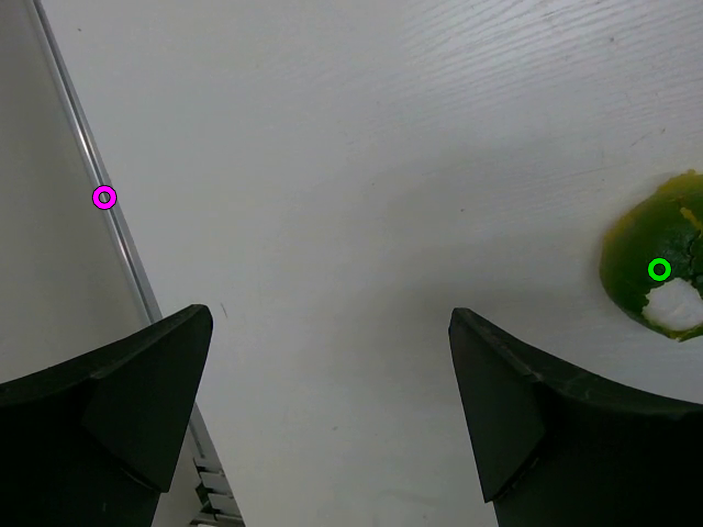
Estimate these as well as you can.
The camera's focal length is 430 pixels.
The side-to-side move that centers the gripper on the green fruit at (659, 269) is 15.1 cm right.
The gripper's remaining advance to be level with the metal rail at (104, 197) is 23.9 cm.
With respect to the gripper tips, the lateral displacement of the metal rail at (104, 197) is 23.3 cm left.
